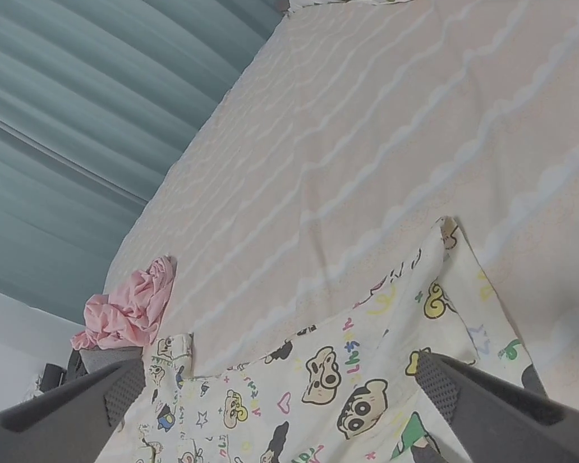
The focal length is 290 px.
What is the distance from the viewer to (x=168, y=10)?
105.9cm

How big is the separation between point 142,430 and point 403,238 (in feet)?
1.666

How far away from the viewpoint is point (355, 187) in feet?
1.016

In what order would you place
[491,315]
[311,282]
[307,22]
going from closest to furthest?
[491,315] → [311,282] → [307,22]

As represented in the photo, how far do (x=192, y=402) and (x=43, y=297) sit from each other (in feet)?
8.298

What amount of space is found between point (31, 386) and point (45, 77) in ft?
7.836

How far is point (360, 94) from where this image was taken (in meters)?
0.373

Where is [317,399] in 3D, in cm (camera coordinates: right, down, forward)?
(2.5, 14.0, 22.4)

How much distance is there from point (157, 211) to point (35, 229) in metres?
1.326

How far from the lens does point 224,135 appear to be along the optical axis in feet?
2.663

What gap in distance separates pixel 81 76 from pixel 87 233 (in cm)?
102.9

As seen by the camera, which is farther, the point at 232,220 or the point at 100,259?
the point at 100,259

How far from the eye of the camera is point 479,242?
0.187 metres

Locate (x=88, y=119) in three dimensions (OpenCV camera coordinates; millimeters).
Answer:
(-1070, -588, 1273)

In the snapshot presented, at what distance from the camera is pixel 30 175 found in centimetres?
134.9

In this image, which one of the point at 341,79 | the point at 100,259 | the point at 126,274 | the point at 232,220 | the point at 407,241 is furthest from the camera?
the point at 100,259

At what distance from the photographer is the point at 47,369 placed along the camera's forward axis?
1.837 metres

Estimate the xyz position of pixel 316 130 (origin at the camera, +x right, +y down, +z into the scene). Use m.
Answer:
(0.042, -0.150, 0.419)

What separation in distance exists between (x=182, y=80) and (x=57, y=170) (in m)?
0.935

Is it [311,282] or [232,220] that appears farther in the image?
[232,220]

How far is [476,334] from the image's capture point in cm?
16.2

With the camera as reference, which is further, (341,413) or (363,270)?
(363,270)

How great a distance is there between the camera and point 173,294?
0.582 meters
